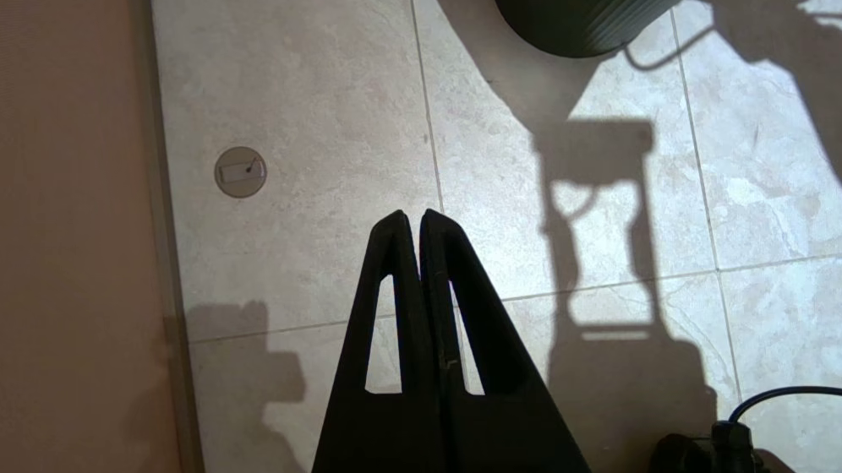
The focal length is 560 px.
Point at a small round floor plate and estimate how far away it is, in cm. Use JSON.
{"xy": [239, 165], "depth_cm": 62.9}
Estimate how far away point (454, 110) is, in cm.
63.9
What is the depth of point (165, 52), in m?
0.640
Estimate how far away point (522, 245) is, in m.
0.628
